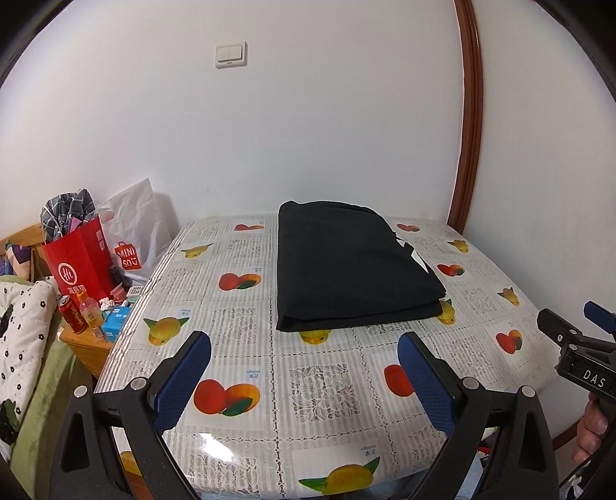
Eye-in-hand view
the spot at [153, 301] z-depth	14.5 in
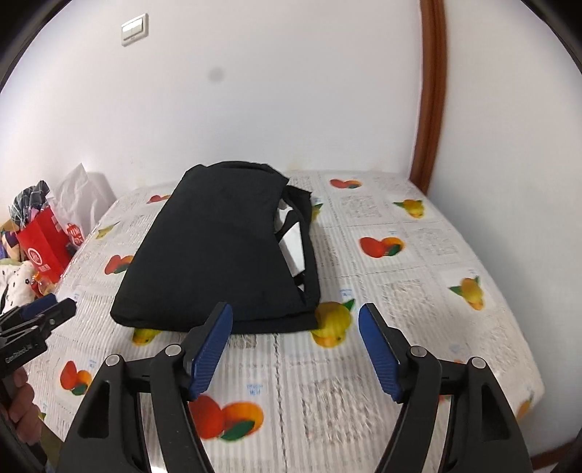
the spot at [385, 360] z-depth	3.2 in
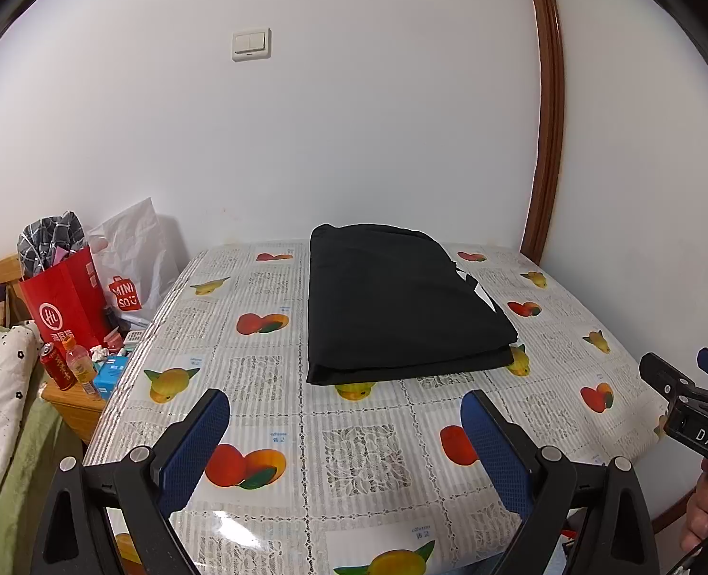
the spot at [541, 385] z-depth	12.9 in
